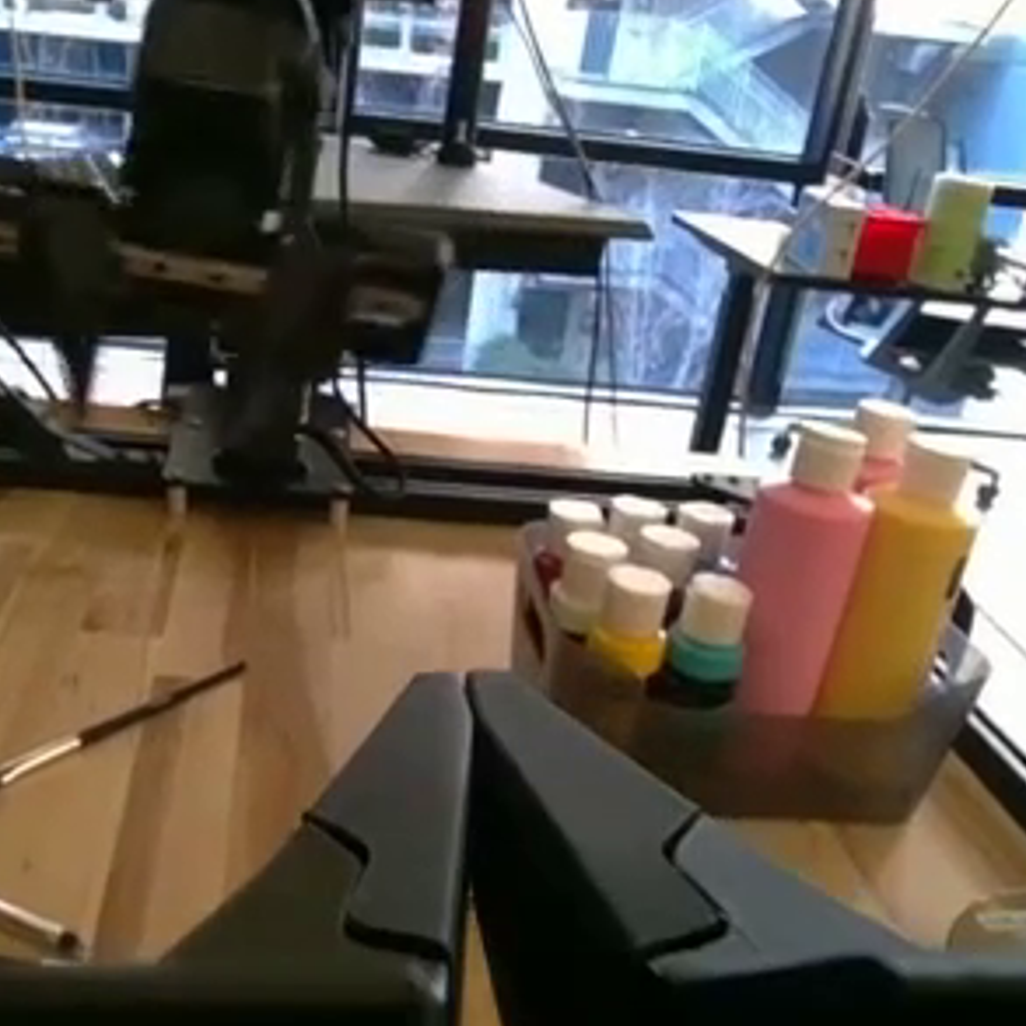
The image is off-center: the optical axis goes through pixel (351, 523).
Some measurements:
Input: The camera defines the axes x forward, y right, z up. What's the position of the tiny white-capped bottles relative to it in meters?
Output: (0.488, 0.113, -0.025)
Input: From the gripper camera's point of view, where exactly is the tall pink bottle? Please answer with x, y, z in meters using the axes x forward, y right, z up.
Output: (0.487, 0.185, -0.031)
